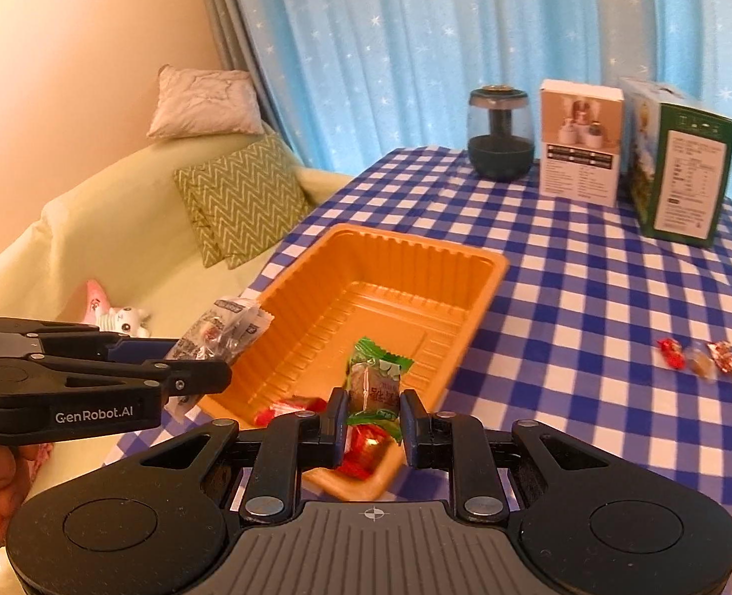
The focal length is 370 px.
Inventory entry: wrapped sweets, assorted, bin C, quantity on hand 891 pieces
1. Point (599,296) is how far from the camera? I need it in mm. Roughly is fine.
369 millimetres.
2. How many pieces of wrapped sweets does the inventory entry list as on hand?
The entry lists 891 pieces on hand.
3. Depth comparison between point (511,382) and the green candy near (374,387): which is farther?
Point (511,382).
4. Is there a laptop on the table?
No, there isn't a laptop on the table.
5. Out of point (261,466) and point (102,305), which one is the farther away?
Point (102,305).
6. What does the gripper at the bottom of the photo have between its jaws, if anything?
It's holding a small packet with a green wrapper.
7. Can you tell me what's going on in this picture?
A black gripper works above an orange tray on a blue and white checkered tablecloth, with another gripper at the left, a pale green sofa to one side and light blue curtains behind.
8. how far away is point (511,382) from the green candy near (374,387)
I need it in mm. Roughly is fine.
225 millimetres.
